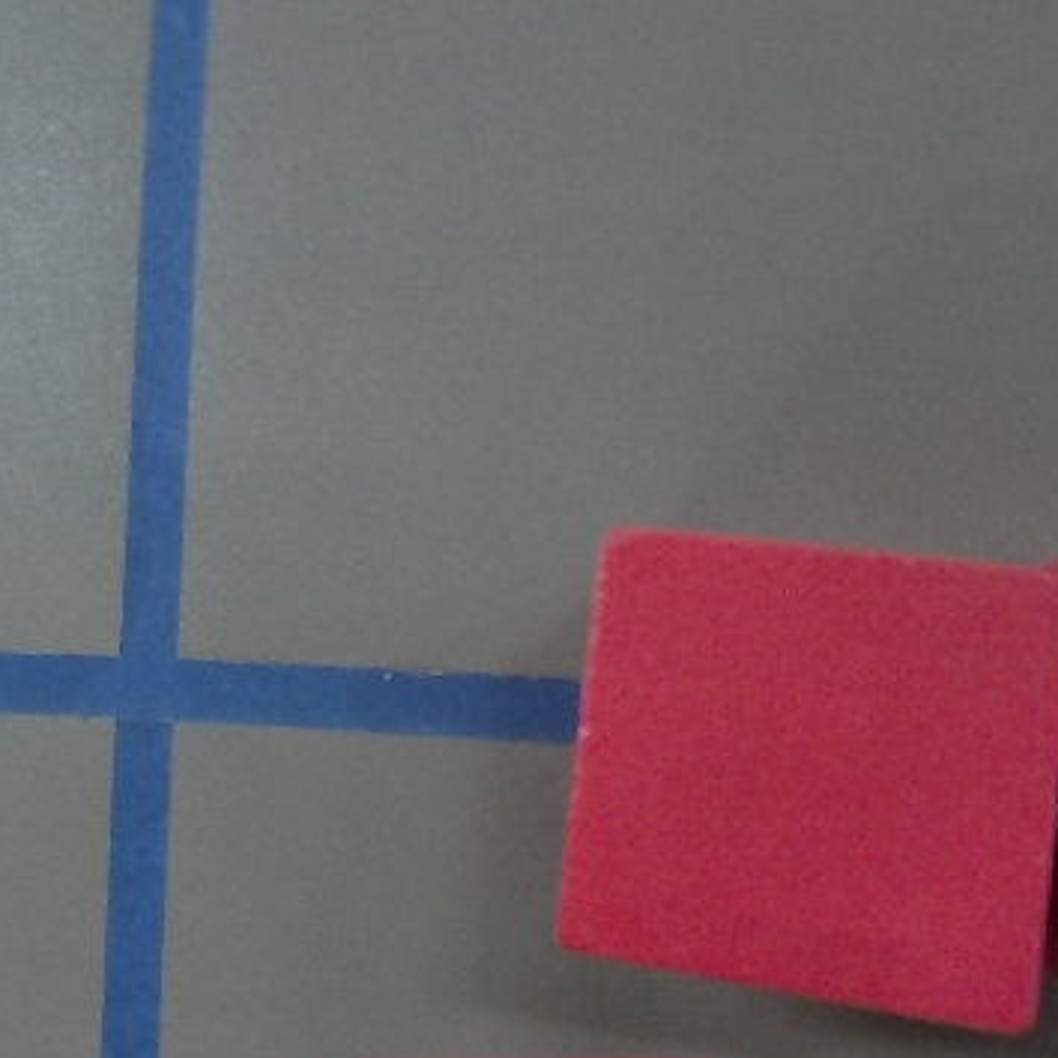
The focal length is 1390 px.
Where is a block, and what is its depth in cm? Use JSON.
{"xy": [820, 775], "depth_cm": 15.0}
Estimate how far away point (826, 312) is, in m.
0.201
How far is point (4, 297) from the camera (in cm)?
23.4
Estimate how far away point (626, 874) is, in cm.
15.5
